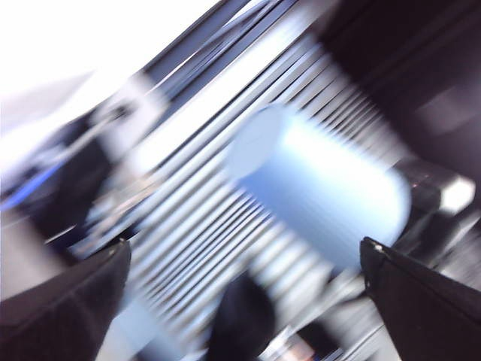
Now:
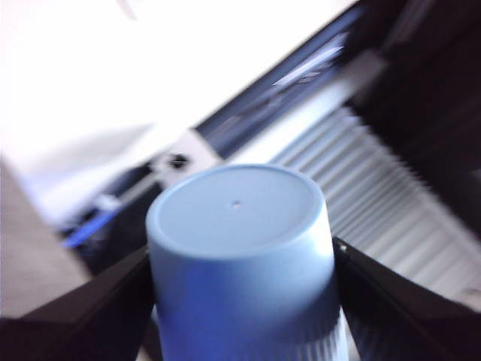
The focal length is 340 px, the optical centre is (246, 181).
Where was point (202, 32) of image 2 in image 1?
out of view
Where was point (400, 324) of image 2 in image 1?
on the gripper
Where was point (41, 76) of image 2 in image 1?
out of view
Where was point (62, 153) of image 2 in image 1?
out of view
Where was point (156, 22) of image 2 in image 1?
out of view
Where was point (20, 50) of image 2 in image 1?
out of view
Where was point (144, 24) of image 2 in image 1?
out of view
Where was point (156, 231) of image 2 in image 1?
moved
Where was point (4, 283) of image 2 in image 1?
out of view
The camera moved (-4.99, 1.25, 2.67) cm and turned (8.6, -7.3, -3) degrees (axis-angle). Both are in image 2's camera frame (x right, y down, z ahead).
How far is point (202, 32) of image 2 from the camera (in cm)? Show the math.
In image 1: out of view, so can't triangulate
Depth ≈ 103.0 cm
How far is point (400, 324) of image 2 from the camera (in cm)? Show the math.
In image 1: it moves with the camera, so can't triangulate
Depth ≈ 8.5 cm
